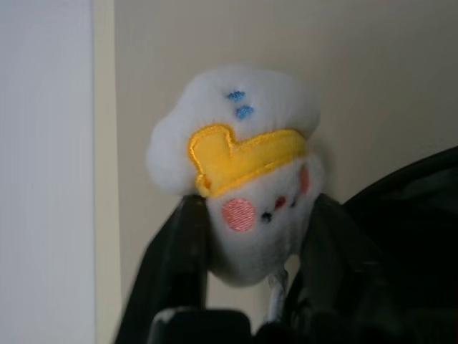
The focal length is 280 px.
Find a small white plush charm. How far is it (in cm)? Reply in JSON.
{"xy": [240, 173], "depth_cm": 7.3}
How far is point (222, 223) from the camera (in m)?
0.075
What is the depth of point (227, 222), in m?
0.075
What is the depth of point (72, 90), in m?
0.395
